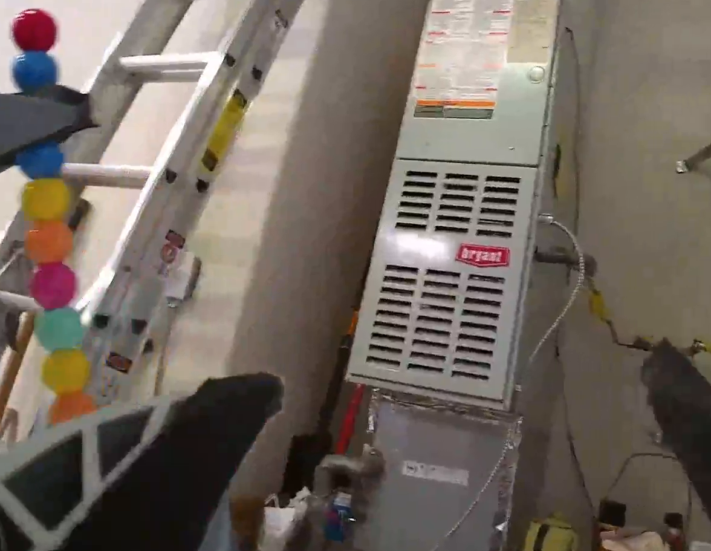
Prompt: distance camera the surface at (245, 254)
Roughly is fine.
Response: 1.44 m.

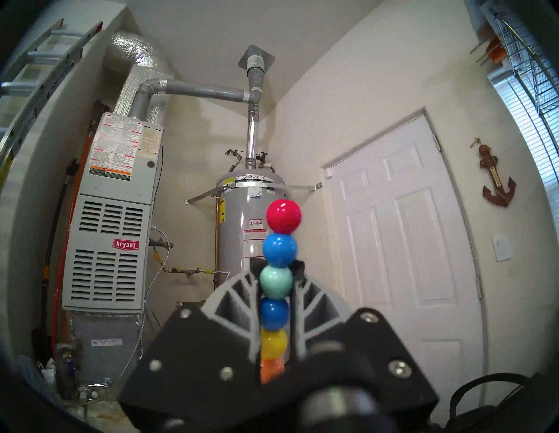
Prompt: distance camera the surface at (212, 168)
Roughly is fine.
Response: 2.19 m.

